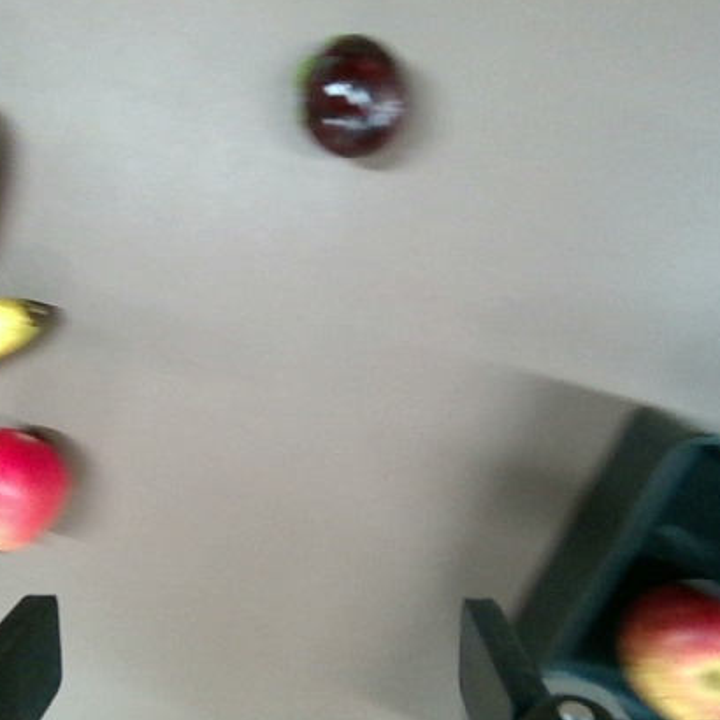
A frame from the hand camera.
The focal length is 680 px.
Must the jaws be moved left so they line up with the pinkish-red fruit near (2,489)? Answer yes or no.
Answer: Yes
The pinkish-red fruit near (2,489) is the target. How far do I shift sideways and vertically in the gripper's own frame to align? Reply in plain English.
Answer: To center the pinkish-red fruit near (2,489) on the tool axis, the gripper moves 0.177 metres left and 0.031 metres down.
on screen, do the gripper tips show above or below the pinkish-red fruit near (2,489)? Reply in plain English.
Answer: The gripper tips appear below the pinkish-red fruit near (2,489) in the shot.
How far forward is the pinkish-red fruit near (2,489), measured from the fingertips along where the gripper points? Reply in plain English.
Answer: The gripper's remaining advance to be level with the pinkish-red fruit near (2,489) is 0.256 metres.
